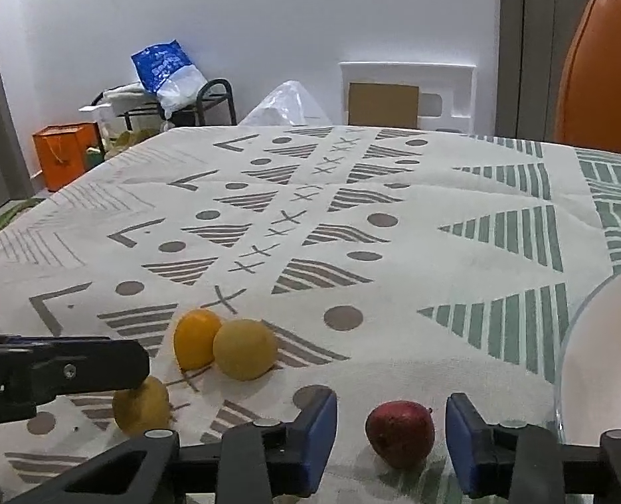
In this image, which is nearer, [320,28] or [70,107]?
[320,28]

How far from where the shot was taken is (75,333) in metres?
0.255

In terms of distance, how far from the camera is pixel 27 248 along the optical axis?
35.4 cm

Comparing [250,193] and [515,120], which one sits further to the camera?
[515,120]

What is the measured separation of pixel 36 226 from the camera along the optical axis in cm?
39.0

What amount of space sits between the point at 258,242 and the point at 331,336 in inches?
3.88

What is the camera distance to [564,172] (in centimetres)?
34.2

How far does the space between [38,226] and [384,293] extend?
316mm

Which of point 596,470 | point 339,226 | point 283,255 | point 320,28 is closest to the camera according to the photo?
point 596,470

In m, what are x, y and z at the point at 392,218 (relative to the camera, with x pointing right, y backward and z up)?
(0.051, -0.308, 0.021)

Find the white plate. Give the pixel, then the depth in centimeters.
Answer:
[610,310], 17.0 centimeters

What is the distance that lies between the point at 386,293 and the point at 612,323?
111 millimetres

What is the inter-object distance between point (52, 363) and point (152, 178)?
331 mm

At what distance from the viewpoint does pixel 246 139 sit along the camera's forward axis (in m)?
0.478

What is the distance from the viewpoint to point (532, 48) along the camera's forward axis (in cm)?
135.2

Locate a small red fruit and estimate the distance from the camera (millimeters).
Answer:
(400,433), 160 millimeters

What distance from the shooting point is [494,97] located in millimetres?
1492

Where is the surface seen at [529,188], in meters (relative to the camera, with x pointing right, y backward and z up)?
(0.150, -0.320, 0.046)

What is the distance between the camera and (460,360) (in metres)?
0.201
